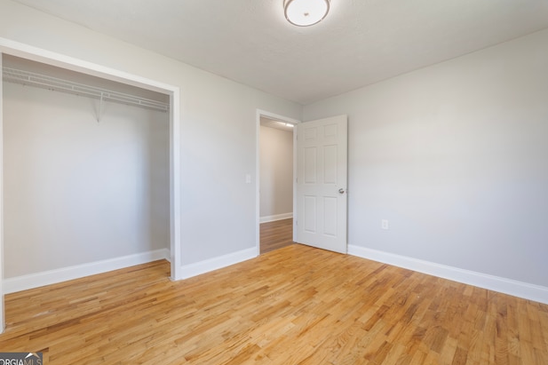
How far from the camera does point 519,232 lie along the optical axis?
2.15 metres

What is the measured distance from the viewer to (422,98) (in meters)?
2.69

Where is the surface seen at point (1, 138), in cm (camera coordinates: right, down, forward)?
(-202, -33, 155)

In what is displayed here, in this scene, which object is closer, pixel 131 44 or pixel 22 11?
pixel 22 11

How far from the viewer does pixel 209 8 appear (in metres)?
1.69

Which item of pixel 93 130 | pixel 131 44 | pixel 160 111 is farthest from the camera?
pixel 160 111

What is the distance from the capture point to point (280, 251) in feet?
11.3

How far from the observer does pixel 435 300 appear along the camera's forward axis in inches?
81.7

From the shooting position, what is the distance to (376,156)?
3087mm

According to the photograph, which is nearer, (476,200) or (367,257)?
(476,200)

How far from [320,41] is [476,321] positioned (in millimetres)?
2784

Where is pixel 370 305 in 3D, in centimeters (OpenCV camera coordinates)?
(87, 112, 198)

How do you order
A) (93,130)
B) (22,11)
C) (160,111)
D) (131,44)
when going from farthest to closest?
1. (160,111)
2. (93,130)
3. (131,44)
4. (22,11)

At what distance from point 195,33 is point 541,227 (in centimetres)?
369

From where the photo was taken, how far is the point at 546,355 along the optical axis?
1445 millimetres

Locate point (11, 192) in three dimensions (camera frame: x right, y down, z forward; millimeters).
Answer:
(-2690, 101, 2160)

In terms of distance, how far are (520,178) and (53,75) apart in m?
4.87

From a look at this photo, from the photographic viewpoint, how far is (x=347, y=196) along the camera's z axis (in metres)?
3.36

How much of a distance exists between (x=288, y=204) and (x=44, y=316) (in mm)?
5095

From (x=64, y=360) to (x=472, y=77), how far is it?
425 centimetres

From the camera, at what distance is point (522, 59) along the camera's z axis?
212 centimetres

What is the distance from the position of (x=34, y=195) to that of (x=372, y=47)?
12.8 feet
